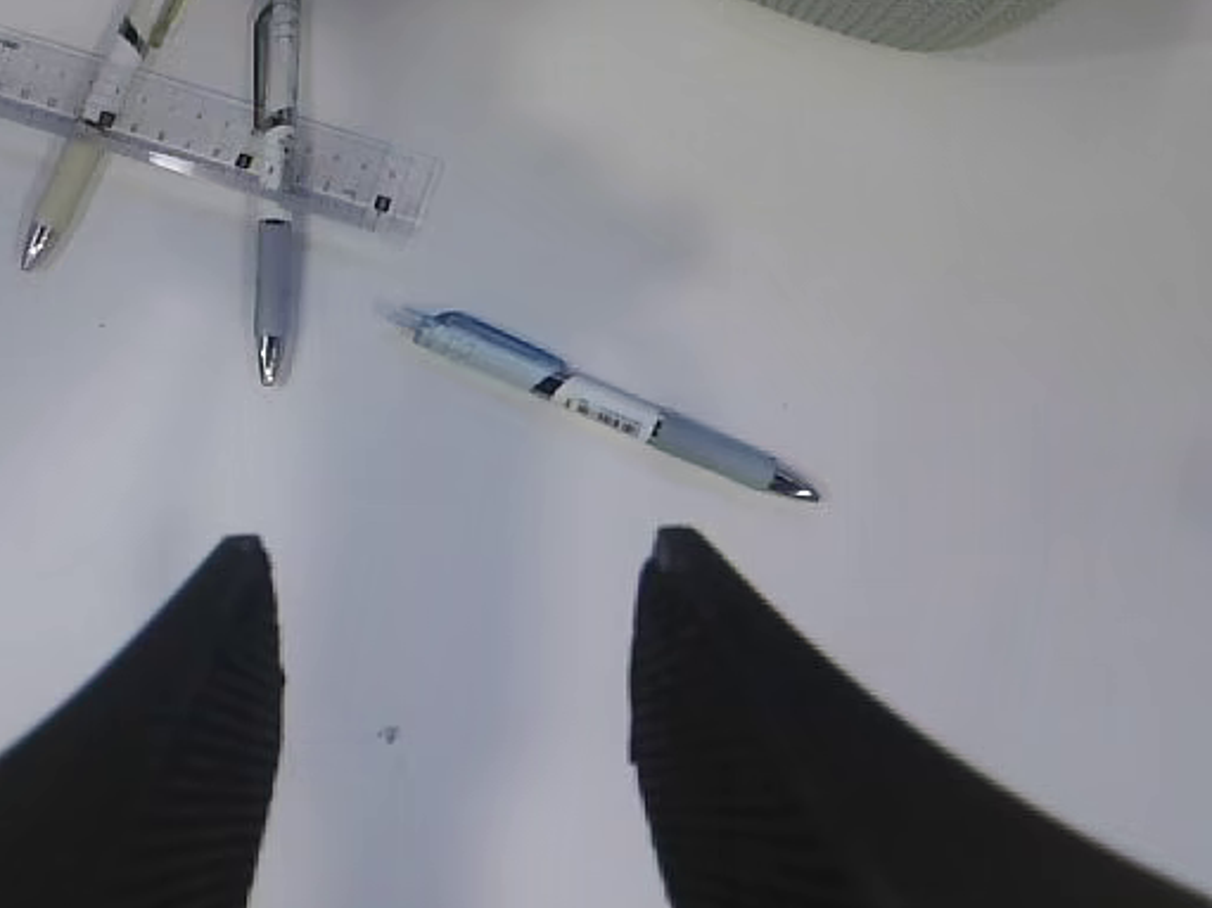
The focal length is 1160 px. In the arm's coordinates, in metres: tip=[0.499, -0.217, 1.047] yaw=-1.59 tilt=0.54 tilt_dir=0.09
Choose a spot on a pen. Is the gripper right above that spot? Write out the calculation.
Pen: pixel (456, 335)
Where the gripper would land: (485, 482)
Error right in the image ≈ -0.009 m
Error up in the image ≈ 0.048 m
Image right, in the arm's axes = (cos(yaw), sin(yaw)) = (cos(-1.59), sin(-1.59)) = (-0.019, -1.000)
Image up, in the arm's axes = (-sin(yaw), cos(yaw)) = (1.000, -0.019)
Move = error right · image right + error up · image up = -0.009 · (-0.019, -1.000) + 0.048 · (1.000, -0.019) = (0.048, 0.008) m
Goal = tip + move = (0.499, -0.217) + (0.048, 0.008) = (0.547, -0.209) m
Distance to move = √(0.048² + 0.008²) = 0.049 m
Lined up (within 0.02 m)? 0.049 ≥ 0.02, so no
